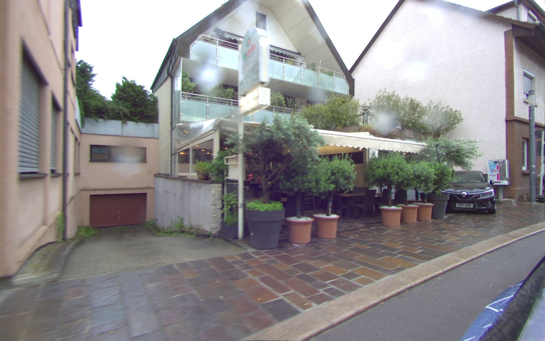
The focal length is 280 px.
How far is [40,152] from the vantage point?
5.56m

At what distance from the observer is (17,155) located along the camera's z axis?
3.40 metres

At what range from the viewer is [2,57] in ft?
10.7

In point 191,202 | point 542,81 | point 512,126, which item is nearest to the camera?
point 191,202

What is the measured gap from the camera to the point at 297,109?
16134 mm

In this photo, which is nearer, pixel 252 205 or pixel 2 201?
pixel 2 201

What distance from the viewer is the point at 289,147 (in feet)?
16.6

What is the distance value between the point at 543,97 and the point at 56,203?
66.2 feet

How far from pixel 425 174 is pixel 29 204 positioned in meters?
8.17

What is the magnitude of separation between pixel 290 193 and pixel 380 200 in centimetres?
481

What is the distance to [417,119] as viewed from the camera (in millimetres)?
12325

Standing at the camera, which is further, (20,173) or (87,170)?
(87,170)

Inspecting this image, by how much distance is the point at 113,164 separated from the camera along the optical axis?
18.8 meters

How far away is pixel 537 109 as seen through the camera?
514 inches

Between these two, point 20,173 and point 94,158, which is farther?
point 94,158

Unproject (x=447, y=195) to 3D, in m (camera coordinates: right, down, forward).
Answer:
(5.26, 0.79, 8.30)

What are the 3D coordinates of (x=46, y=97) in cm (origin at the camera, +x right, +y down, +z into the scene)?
(-446, -135, 565)

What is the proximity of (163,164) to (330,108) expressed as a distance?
10.7 meters

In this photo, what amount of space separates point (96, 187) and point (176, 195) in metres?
10.3

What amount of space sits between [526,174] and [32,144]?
17.0 m

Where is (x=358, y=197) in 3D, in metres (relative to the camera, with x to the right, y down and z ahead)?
(3.04, 0.97, 9.62)

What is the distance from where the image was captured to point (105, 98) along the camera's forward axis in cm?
1832

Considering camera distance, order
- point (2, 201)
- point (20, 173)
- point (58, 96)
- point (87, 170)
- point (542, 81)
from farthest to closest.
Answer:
1. point (87, 170)
2. point (542, 81)
3. point (58, 96)
4. point (20, 173)
5. point (2, 201)
